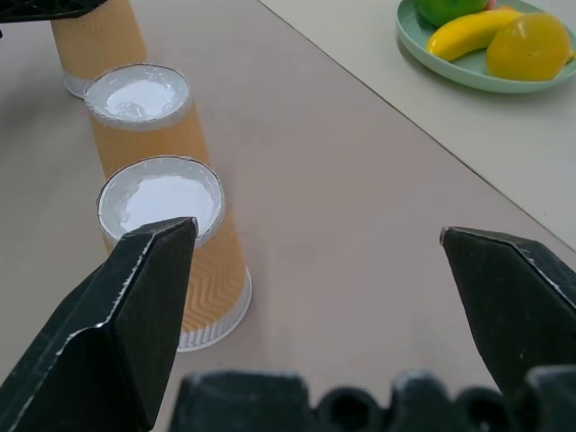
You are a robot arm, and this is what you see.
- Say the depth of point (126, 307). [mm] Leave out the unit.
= 62
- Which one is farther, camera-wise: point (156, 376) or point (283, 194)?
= point (283, 194)
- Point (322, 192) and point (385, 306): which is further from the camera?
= point (322, 192)
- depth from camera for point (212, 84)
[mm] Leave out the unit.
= 372
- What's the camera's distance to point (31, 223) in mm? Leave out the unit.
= 263
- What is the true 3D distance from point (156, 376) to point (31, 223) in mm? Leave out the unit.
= 240
